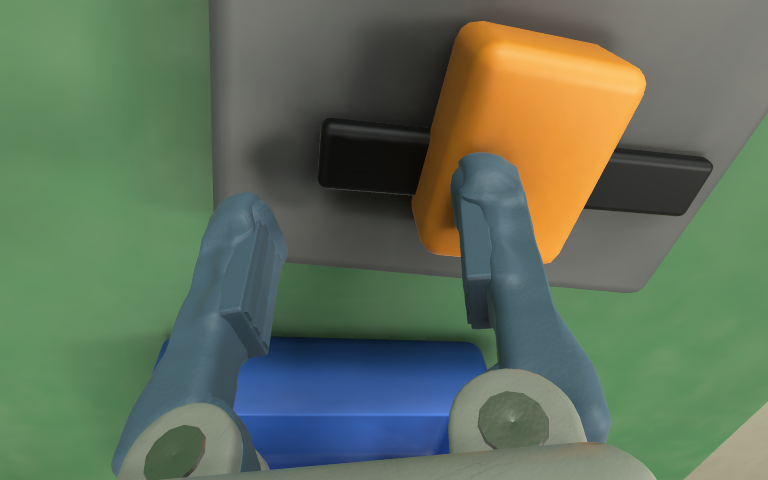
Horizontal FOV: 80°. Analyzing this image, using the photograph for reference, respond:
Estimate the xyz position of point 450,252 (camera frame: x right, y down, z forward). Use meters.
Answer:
(0.019, 0.004, 0.134)

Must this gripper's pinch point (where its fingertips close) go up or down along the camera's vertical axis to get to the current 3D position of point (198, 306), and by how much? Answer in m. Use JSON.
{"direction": "down", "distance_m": 0.022}

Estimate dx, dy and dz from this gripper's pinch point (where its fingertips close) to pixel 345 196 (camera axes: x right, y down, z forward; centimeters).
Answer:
(-0.8, -0.7, 3.0)

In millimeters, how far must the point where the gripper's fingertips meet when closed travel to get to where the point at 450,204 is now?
23

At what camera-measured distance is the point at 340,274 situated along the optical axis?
233 mm

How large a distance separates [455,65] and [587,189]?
0.161 feet

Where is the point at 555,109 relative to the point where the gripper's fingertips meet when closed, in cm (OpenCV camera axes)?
(4.6, -2.3, -1.3)

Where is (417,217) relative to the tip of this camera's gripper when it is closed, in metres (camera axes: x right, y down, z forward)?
(0.015, 0.001, 0.018)

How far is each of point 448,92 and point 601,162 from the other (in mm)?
44

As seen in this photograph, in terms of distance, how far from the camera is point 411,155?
0.137 meters

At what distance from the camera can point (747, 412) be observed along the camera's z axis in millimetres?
356

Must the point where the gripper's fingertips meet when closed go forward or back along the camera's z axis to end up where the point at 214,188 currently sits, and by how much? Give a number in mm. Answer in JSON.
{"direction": "forward", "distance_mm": 28}

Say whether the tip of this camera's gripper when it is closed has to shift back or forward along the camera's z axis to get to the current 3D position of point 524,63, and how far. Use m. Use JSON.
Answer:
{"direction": "back", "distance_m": 0.020}

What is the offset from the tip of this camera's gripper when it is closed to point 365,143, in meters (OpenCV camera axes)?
(0.000, -0.020, 0.011)

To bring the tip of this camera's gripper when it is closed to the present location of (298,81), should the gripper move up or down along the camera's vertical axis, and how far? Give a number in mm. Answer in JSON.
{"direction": "up", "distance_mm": 37}

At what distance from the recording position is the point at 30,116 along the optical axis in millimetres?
172

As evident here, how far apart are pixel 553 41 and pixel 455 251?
6.0 cm

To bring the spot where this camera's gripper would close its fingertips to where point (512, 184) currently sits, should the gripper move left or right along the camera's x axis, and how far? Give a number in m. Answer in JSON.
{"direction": "right", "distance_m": 0.034}

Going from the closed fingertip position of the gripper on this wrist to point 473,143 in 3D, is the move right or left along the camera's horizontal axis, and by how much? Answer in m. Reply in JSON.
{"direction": "right", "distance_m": 0.027}

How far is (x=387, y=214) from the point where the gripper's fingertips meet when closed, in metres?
0.037
